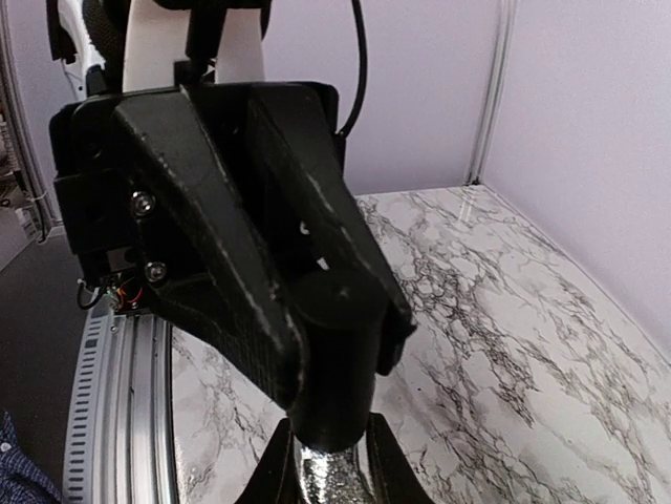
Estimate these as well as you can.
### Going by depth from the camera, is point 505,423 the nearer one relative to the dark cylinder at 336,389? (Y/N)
N.

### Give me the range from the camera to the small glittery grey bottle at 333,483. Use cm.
It's 6.3 centimetres away.

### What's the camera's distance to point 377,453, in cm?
The camera is 6.8 centimetres from point 377,453.

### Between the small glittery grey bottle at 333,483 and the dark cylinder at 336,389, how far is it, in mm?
Just about 26 millimetres.

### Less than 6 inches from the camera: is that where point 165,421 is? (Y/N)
N.

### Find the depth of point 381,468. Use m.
That's 0.063 metres.

